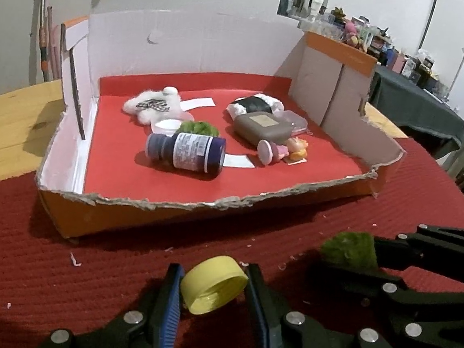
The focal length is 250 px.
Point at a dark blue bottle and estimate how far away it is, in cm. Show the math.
Position in the image: (187, 155)
Edges: (181, 170), (188, 133)
Apparent span = √((188 − 181)² + (170 − 133)²) = 38 px
True span ≈ 2.7 cm
Distance = focal length × true span / apparent span = 250 × 2.7 / 38 = 17.8 cm
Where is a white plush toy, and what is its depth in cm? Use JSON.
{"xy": [152, 108], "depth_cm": 22.6}
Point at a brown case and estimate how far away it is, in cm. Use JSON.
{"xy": [263, 125], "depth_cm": 22.1}
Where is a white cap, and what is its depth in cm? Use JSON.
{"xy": [168, 125], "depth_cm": 21.6}
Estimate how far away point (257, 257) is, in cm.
15.2
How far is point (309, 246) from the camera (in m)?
0.162
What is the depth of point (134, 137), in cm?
21.2
